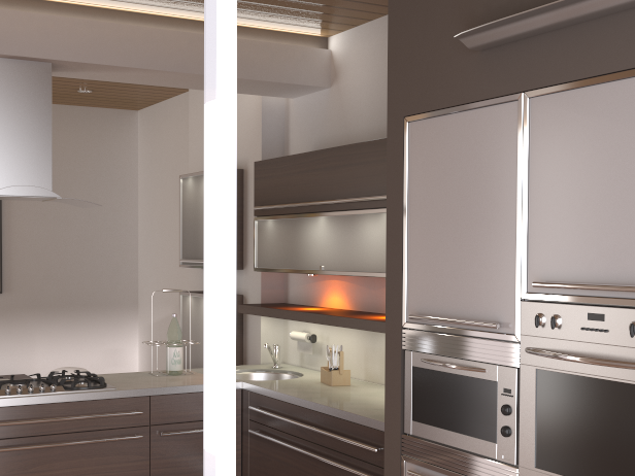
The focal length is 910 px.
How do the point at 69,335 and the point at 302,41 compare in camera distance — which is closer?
the point at 302,41

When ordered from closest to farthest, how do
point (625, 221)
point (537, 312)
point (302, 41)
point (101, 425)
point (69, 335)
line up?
1. point (625, 221)
2. point (537, 312)
3. point (101, 425)
4. point (302, 41)
5. point (69, 335)

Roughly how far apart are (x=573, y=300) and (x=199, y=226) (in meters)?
3.30

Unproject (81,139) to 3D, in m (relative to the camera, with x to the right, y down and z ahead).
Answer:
(-1.87, -0.78, 7.18)

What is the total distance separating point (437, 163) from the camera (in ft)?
10.5

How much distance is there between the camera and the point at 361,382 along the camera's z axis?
15.0 ft

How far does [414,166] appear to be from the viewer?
10.9 ft

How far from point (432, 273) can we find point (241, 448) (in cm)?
181

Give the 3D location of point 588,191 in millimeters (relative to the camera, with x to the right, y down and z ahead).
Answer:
(758, -130, 2634)

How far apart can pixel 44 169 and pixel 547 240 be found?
2.44 m

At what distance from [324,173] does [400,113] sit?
1034 millimetres

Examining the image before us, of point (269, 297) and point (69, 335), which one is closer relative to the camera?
point (269, 297)

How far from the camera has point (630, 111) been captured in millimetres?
2517

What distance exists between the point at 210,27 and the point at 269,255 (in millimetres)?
4029

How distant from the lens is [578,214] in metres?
2.66

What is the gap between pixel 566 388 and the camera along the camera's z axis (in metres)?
2.67

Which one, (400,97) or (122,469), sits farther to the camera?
(122,469)

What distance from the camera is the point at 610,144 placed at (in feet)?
8.43

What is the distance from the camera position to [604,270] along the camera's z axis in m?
2.58

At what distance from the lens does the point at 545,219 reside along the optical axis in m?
2.77

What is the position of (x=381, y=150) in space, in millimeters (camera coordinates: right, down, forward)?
(274, -372, 3965)

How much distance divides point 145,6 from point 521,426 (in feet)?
8.64

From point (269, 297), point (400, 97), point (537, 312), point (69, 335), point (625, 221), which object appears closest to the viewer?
point (625, 221)
